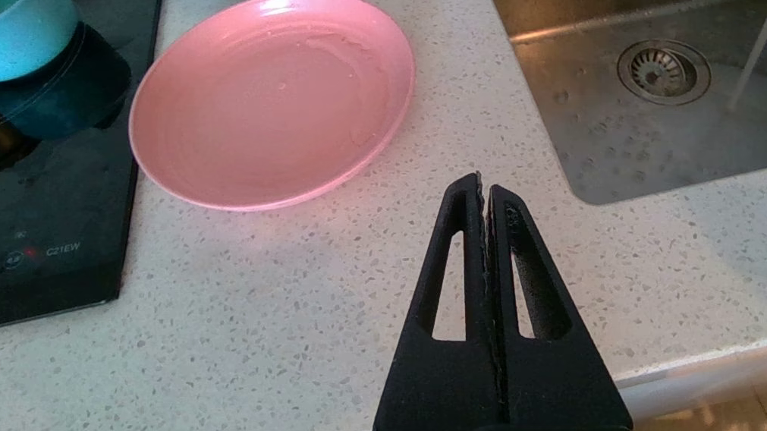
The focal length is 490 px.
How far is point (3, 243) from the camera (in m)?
0.33
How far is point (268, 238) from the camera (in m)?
0.31
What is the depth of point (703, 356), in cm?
25.5
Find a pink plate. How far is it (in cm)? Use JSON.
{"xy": [276, 91], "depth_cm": 36.9}
